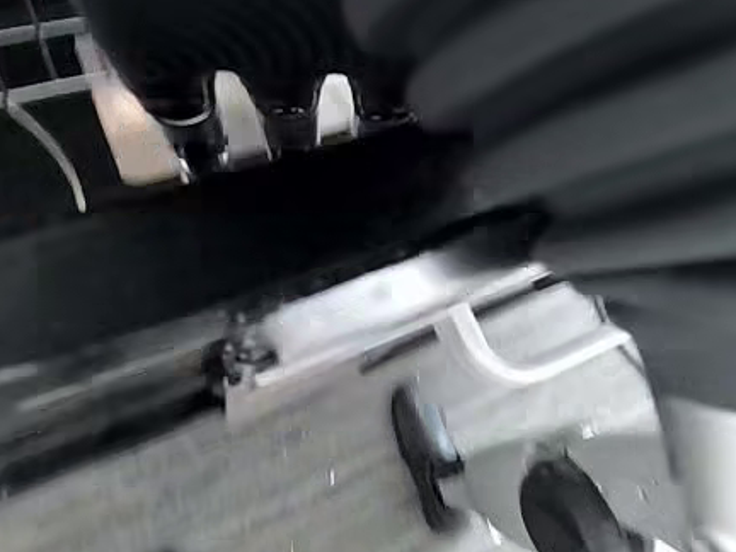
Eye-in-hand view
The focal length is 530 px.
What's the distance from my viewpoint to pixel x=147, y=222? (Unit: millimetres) 68 mm.
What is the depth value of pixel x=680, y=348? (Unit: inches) 3.7 in.
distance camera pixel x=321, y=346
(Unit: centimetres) 9.0 cm.
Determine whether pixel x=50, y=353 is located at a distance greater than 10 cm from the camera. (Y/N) N.
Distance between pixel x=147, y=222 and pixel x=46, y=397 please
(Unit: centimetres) 2.7 cm.
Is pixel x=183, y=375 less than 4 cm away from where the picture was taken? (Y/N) N.
